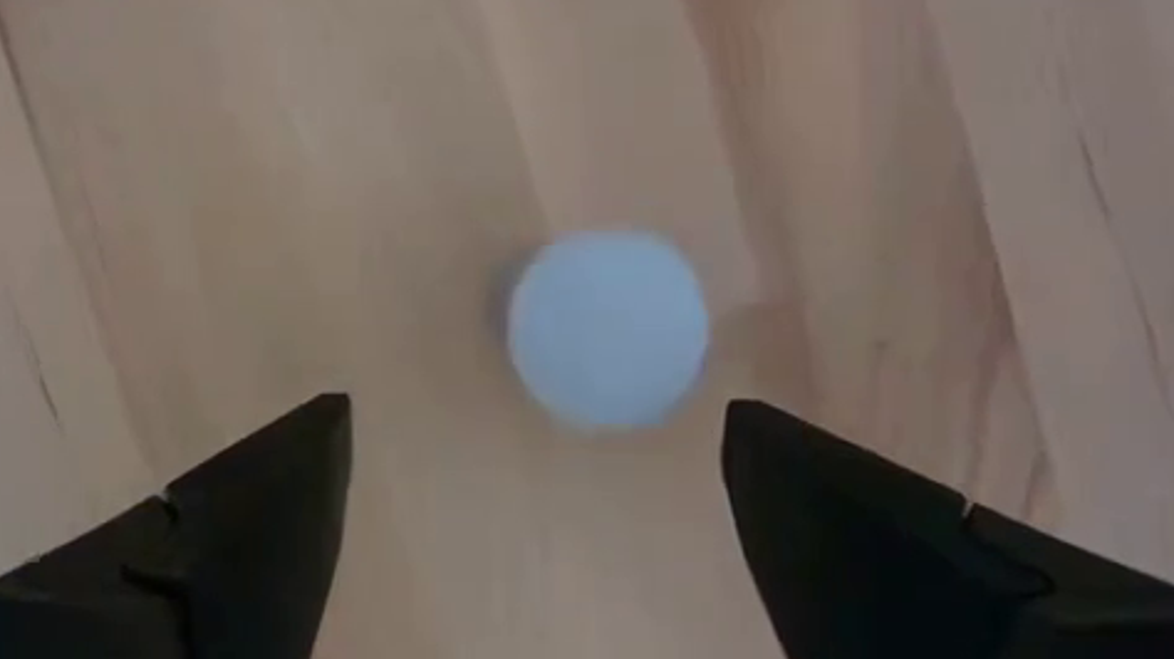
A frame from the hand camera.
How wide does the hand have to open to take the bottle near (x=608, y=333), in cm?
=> About 2.6cm.
